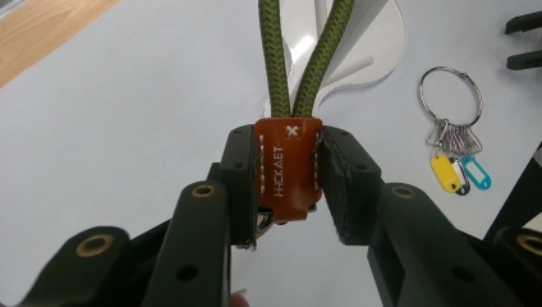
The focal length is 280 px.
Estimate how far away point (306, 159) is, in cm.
10.2
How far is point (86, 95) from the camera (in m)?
0.29
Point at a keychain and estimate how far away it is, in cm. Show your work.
Position in the image: (453, 138)
Endpoints: (446, 67), (464, 194)
Apparent span = √((464 - 446)² + (194 - 67)²) = 128 px
True span ≈ 16.9 cm
Depth = focal length · true span / apparent span = 280 · 16.9 / 128 = 37.0 cm
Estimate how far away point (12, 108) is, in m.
0.27
